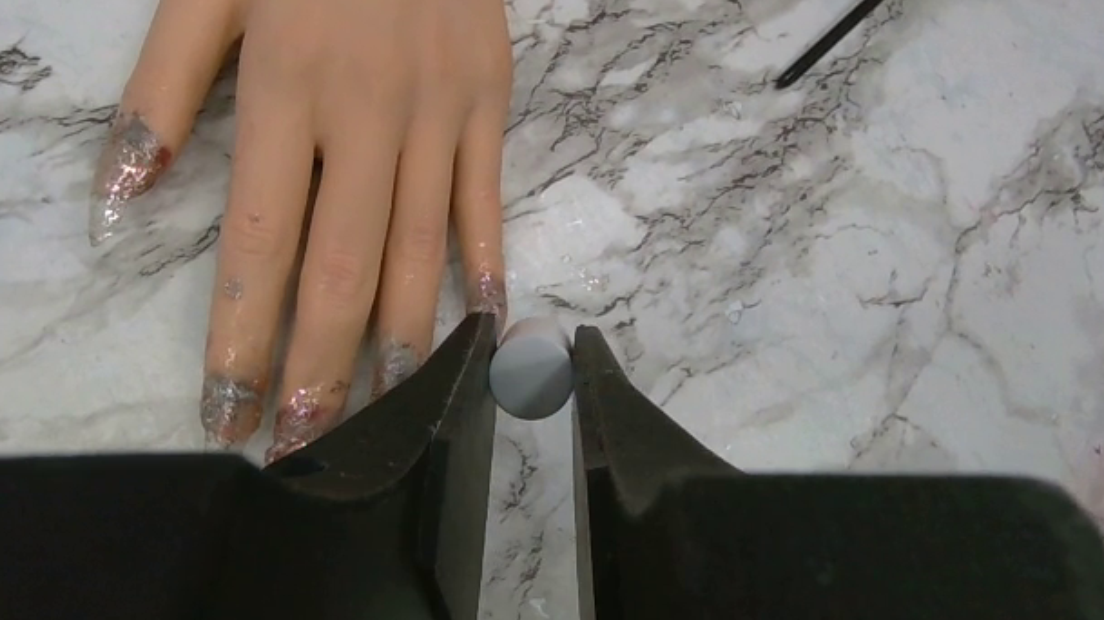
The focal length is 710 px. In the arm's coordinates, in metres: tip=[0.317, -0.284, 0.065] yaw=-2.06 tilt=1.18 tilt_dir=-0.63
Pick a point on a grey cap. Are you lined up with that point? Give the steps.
Grey cap: pixel (532, 377)
Going straight down, the gripper lands at: (529, 344)
Gap right in the image ≈ -0.003 m
Gap up in the image ≈ -0.009 m
Image right, in the arm's axes = (cos(yaw), sin(yaw)) = (cos(-2.06), sin(-2.06)) = (-0.470, -0.883)
Image up, in the arm's axes = (-sin(yaw), cos(yaw)) = (0.883, -0.470)
Move = gap right × image right + gap up × image up = -0.003 × (-0.470, -0.883) + (-0.009) × (0.883, -0.470) = (-0.007, 0.007) m
Target = tip + move = (0.317, -0.284) + (-0.007, 0.007) = (0.310, -0.277) m
Length of the move = √((-0.007)² + 0.007²) = 0.010 m
Lined up (within 0.02 m)? 0.010 < 0.02, so yes
